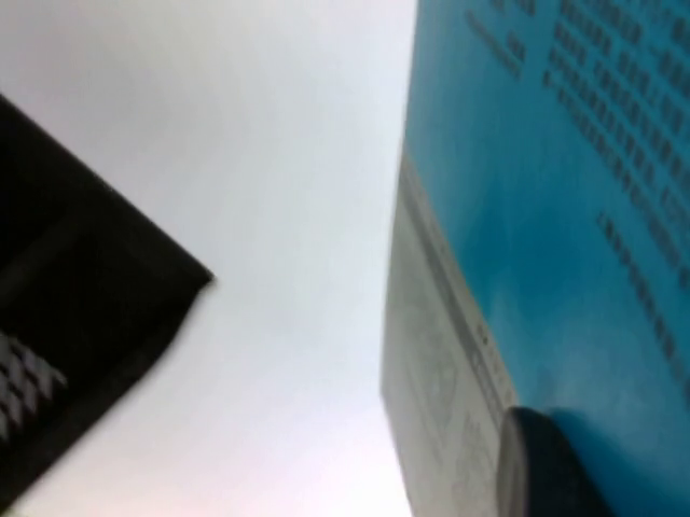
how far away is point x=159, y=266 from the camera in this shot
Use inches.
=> That's 15.7 inches.
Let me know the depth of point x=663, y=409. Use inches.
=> That's 3.0 inches.
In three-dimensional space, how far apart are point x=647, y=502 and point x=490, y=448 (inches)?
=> Around 2.1 inches.
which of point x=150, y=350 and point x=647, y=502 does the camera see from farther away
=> Point x=150, y=350, I'd say.
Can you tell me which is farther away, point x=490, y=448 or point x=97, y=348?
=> Point x=97, y=348 is further away.
